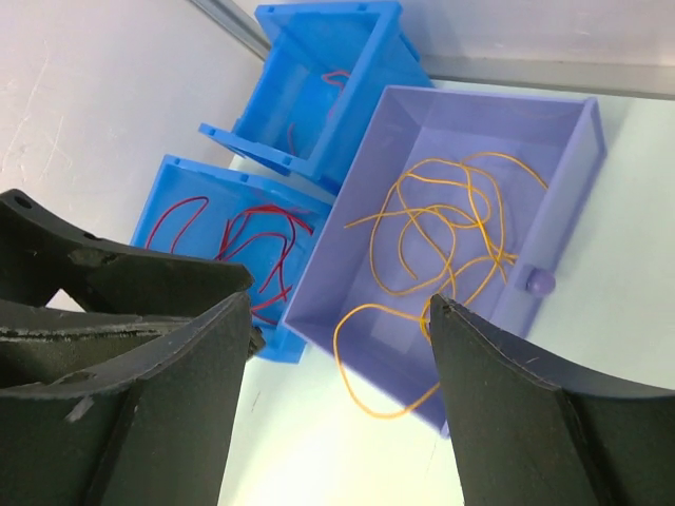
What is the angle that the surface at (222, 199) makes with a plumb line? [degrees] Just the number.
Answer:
2
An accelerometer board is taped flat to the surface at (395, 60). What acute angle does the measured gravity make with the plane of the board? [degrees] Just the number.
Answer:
9
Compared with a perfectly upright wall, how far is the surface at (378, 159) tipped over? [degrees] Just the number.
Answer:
4
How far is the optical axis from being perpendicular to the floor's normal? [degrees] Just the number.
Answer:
47
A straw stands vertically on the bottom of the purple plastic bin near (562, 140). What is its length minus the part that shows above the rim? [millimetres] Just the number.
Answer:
70
